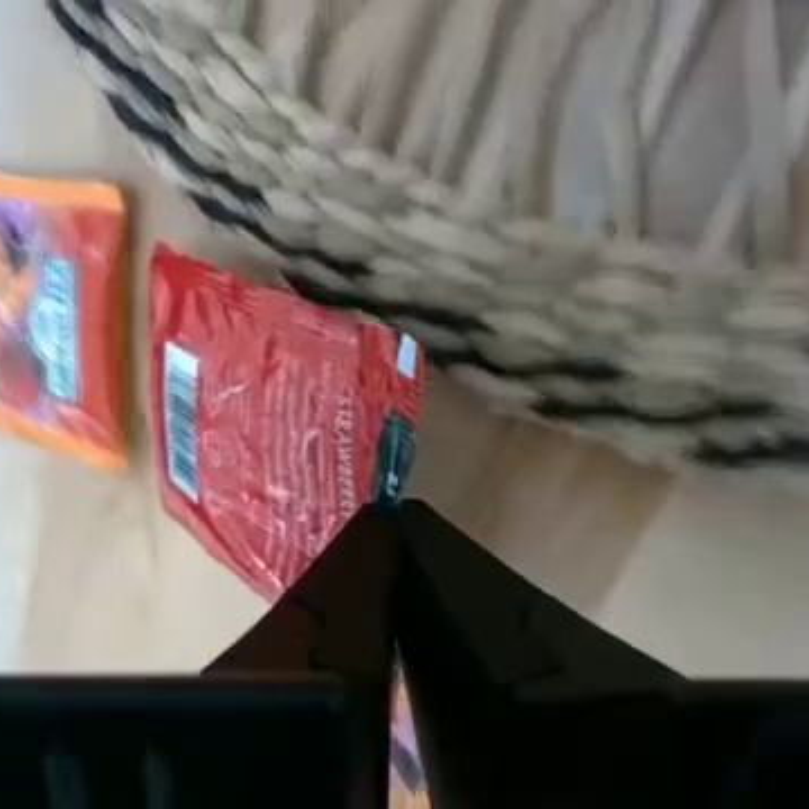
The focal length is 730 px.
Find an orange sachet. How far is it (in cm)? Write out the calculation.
Position in the image: (12, 313)
Edges: (16, 176), (16, 434)
Size in pixels = 434 - 176 = 258 px
True size ~ 6.3 cm
Depth = focal length * true size / size in pixels = 730 * 6.3 / 258 = 17.8 cm
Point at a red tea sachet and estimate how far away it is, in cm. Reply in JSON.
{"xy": [270, 428], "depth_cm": 13.3}
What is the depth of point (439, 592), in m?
0.076
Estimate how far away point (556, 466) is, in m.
0.115
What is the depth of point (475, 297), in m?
0.115
